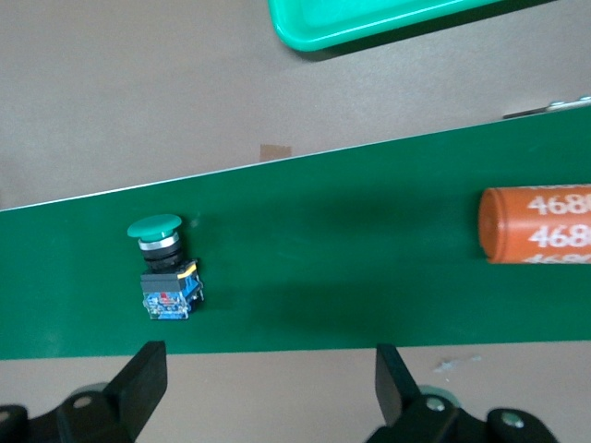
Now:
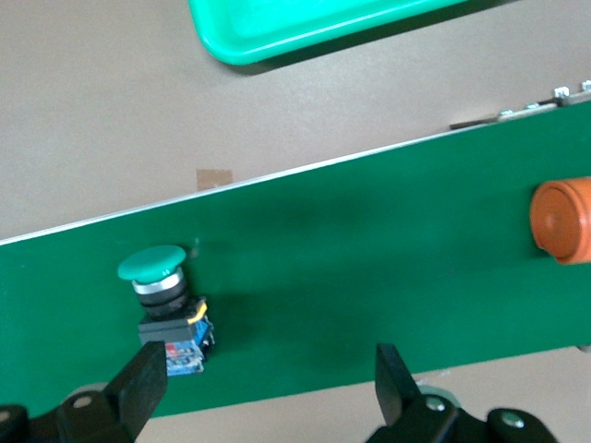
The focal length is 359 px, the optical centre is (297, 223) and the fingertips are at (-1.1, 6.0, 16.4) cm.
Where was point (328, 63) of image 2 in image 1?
[388, 52]
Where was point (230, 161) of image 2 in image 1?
[290, 139]
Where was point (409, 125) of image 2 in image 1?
[462, 113]
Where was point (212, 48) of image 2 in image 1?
[283, 35]
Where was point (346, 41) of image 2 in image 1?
[408, 31]
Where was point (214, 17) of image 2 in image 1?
[288, 7]
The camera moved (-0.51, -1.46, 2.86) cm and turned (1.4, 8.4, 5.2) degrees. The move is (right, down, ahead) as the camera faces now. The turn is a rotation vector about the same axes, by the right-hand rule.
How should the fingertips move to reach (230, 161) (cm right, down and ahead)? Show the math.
Match in image 1: (290, 139)
Lens distortion: small
Corrected for the turn = (290, 139) rotated by (-1.4, -8.4, -5.2) degrees = (230, 150)
Disparity in y = 150 - 161 = -11 px
Pixels from centre = 150 - 223 = -73 px
Depth = (focal length · move down - pixels from centre · move ahead) / disparity = (359 · (-1.46) - (-73) · 2.86) / (-11) = (-524.14 - (-208.78)) / (-11) = -315.36 / (-11) = 28.7 cm
Right of the camera = (x - centre x) · depth / focal length = (230 - 297) · 28.7 / 359 = -5.4 cm
Down from the camera = (y - centre y) · depth / focal length = (161 - 223) · 28.7 / 359 = -5.0 cm
Offset = (right, down, depth) - fingertips = (-5.4, -5.0, 28.7) - (-1.1, 6.0, 16.4) = (-4.3, -11.0, 12.3) cm
Between the fingers? no
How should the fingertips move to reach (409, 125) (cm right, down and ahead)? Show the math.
Match in image 1: (462, 113)
Lens distortion: small
Corrected for the turn = (462, 113) rotated by (-1.4, -8.4, -5.2) degrees = (392, 117)
Disparity in x = 392 - 409 = -17 px
Pixels from centre = 392 - 297 = 95 px
Depth = (focal length · move right - pixels from centre · move ahead) / disparity = (359 · (-0.51) - 95 · 2.86) / (-17) = (-183.09 - 271.7) / (-17) = -454.79 / (-17) = 26.8 cm
Right of the camera = (x - centre x) · depth / focal length = (409 - 297) · 26.8 / 359 = 8.4 cm
Down from the camera = (y - centre y) · depth / focal length = (125 - 223) · 26.8 / 359 = -7.3 cm
Offset = (right, down, depth) - fingertips = (8.4, -7.3, 26.8) - (-1.1, 6.0, 16.4) = (9.5, -13.3, 10.4) cm
Between the fingers? no
